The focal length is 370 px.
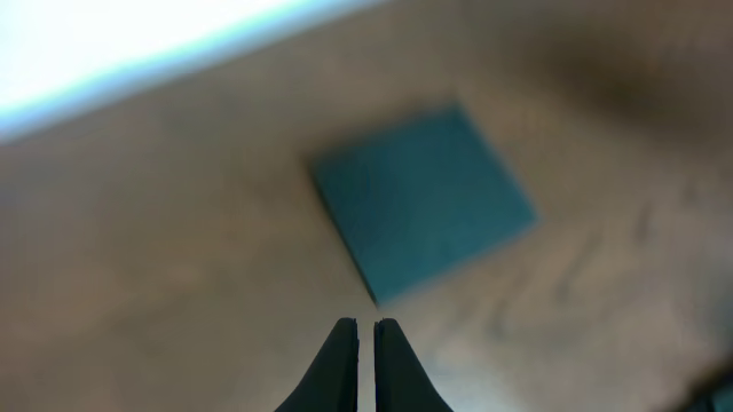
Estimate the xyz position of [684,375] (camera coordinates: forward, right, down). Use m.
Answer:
(0.432, 0.371, 0.199)

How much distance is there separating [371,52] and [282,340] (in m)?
0.472

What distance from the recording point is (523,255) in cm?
49.2

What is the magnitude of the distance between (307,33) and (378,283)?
0.472 metres

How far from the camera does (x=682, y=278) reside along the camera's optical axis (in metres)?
0.475

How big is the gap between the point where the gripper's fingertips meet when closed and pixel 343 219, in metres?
0.330

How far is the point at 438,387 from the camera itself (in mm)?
435

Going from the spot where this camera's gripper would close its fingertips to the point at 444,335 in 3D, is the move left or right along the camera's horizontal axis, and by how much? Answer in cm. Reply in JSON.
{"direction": "right", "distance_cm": 9.5}

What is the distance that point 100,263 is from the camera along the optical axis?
0.497 m

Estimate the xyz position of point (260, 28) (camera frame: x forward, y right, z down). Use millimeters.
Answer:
(606, -177, -293)

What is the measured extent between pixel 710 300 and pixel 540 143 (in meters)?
0.290

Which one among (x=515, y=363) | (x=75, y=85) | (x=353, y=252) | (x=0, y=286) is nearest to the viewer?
(x=353, y=252)

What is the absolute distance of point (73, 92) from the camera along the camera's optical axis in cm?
55.3

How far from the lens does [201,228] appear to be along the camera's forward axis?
1.685 ft

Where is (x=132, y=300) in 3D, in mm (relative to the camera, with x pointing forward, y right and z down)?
(478, -306, 121)

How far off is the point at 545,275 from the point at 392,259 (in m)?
0.221

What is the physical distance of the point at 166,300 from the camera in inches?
18.82

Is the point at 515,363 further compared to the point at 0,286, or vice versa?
the point at 0,286

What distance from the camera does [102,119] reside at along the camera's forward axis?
585 millimetres

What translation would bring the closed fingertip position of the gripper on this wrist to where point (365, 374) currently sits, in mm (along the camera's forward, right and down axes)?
(345, -2, 166)

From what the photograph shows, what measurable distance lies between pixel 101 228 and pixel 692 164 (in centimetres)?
85.2

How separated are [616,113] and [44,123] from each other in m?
0.896

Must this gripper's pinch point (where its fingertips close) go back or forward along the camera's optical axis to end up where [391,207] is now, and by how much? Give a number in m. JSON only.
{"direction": "forward", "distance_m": 0.331}

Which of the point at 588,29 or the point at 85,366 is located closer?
the point at 85,366

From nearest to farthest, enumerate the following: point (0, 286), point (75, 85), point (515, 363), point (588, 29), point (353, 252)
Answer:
point (353, 252) → point (515, 363) → point (0, 286) → point (75, 85) → point (588, 29)

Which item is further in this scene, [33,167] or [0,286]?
[33,167]

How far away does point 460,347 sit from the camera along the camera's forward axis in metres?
0.450
